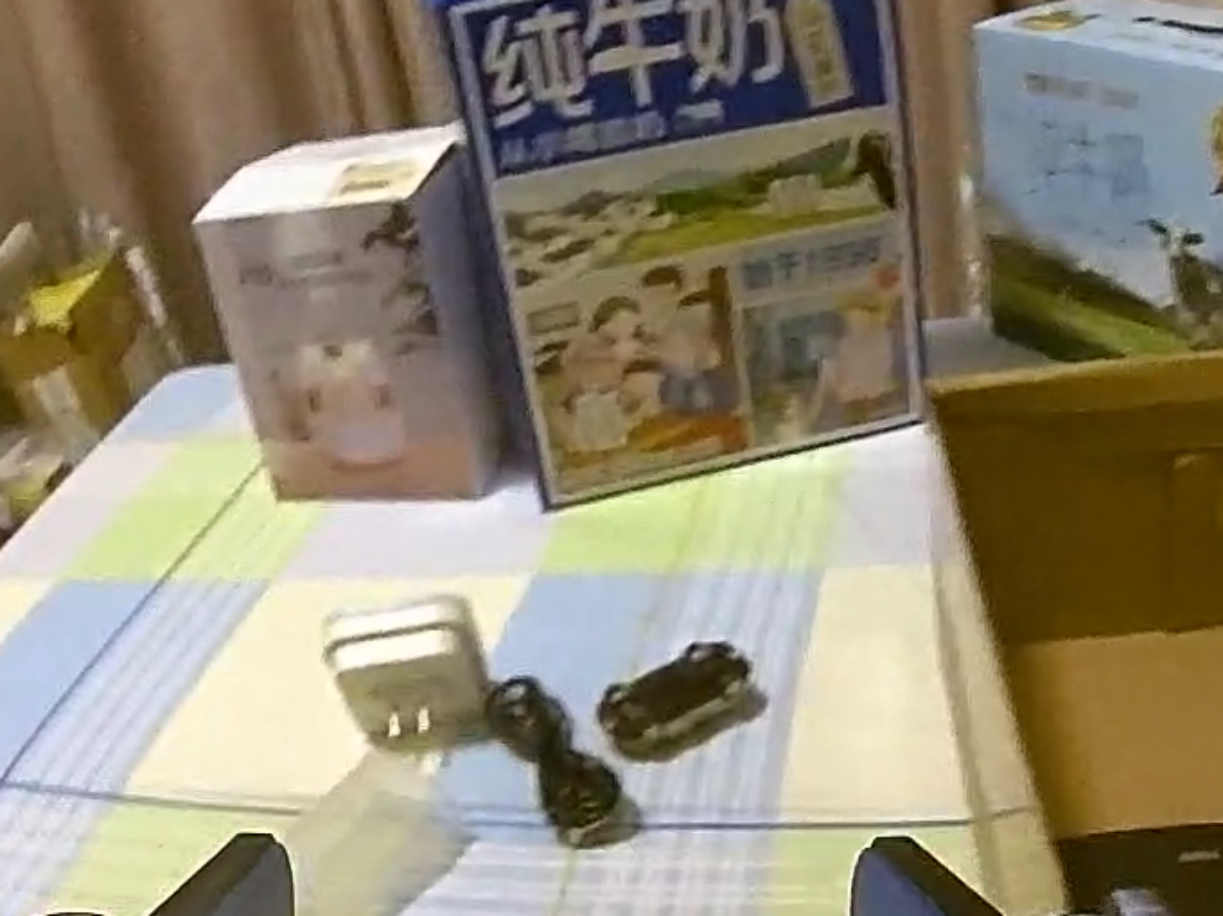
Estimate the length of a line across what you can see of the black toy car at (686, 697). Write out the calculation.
True size ≈ 6.5 cm
Edge pixels: (610, 738), (749, 664)
Size in the image = √((749 − 610)² + (738 − 664)²) = 157 px
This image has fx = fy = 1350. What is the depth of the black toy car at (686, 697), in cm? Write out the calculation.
Distance from the camera = focal length × true size / size in the image = 1350 × 6.5 / 157 = 55.9 cm
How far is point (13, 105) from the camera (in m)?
1.782
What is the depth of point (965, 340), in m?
0.813
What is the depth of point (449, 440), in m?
0.727
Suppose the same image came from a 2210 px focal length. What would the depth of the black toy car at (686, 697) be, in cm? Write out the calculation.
Distance from the camera = focal length × true size / size in the image = 2210 × 6.5 / 157 = 91.5 cm
